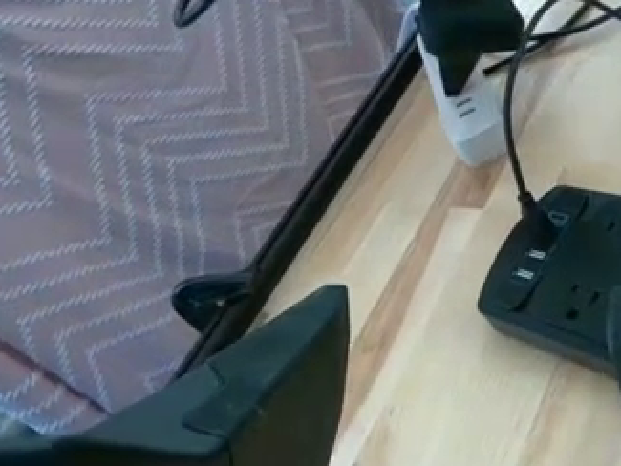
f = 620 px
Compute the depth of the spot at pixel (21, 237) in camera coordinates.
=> 1.005 metres
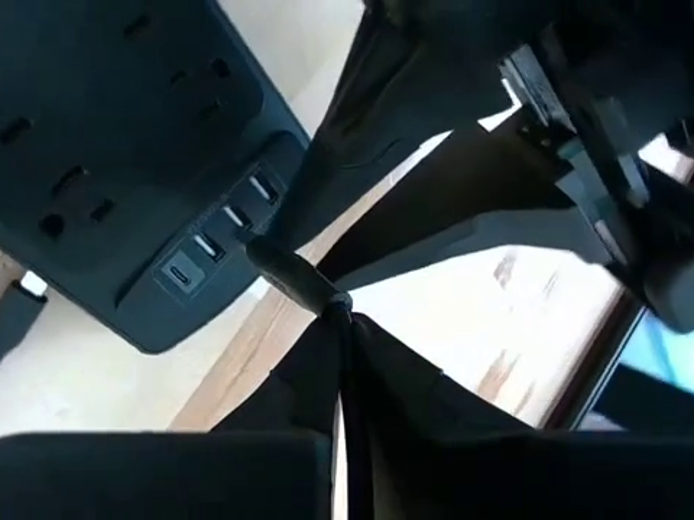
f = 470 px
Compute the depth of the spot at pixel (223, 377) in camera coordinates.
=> 0.218 metres
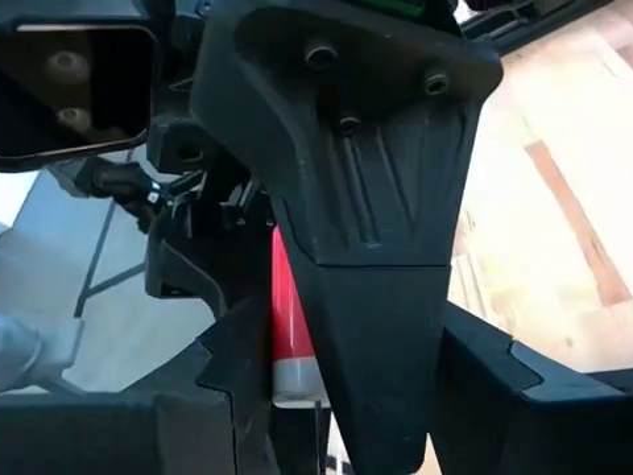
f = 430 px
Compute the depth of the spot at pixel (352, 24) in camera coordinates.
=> 0.073 metres
